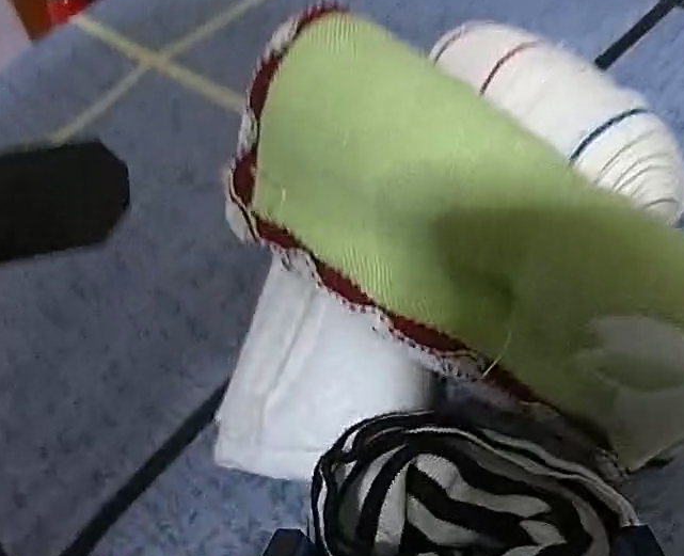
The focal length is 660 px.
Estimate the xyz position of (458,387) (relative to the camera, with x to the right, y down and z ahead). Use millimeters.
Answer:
(25, 24, 141)

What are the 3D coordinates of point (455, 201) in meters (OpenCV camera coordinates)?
(0.020, -0.014, 0.116)

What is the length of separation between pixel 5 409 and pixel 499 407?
5.86 inches

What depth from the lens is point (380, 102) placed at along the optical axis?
4.68 inches

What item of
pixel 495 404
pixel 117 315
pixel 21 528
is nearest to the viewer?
pixel 495 404

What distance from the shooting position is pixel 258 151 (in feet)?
0.45

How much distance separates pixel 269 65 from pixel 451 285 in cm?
5.8

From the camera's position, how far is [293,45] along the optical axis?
12.7 cm

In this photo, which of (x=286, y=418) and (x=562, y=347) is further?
(x=286, y=418)

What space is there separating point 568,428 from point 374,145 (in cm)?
6.9

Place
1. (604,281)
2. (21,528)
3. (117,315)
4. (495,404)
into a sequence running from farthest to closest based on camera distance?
1. (117,315)
2. (21,528)
3. (495,404)
4. (604,281)

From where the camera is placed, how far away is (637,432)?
11.4cm

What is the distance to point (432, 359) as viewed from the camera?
13.3 centimetres

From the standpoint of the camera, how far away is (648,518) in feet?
0.41

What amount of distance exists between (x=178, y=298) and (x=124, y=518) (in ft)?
0.22

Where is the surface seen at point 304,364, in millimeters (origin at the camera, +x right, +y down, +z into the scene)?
(-9, 20, 150)

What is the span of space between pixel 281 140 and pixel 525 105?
61mm

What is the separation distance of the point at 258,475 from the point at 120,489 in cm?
4.3

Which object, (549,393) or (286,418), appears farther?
(286,418)

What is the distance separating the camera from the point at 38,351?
194 mm

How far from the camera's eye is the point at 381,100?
11.9 centimetres

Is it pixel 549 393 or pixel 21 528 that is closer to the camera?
pixel 549 393

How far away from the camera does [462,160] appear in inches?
4.48
